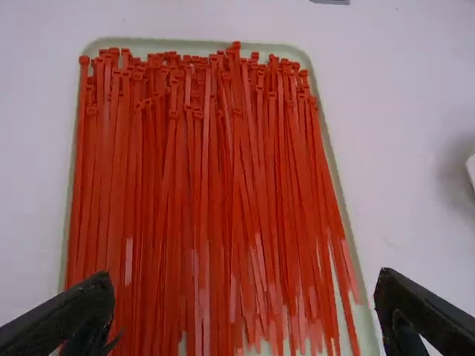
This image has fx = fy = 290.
The horizontal offset in the image from the tool tip to the pale green tray seen at x=148, y=43 is 0.111 meters to the left.
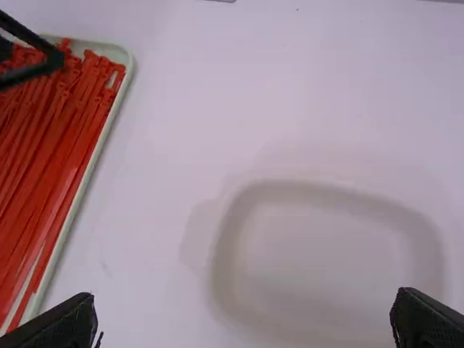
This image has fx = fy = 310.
The horizontal offset in the image from the tool tip to the tray seen at x=108, y=103 is 0.155 meters to the left.
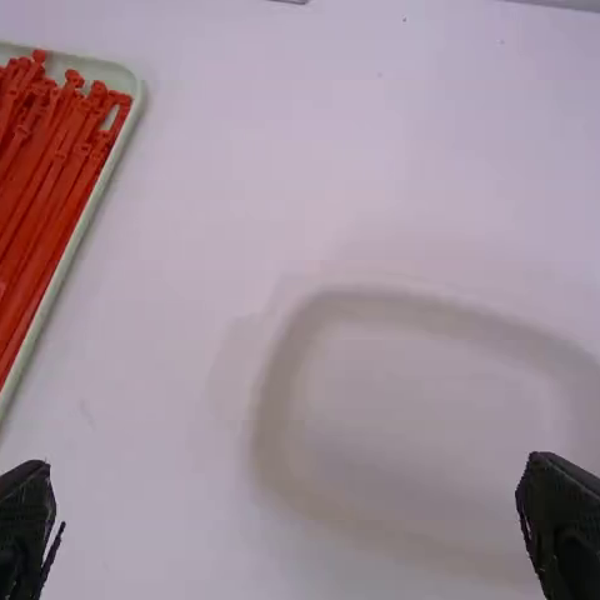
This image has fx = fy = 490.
The horizontal offset in the image from the tool tip to the shallow white dish seen at x=435, y=400 is 0.086 meters to the right.
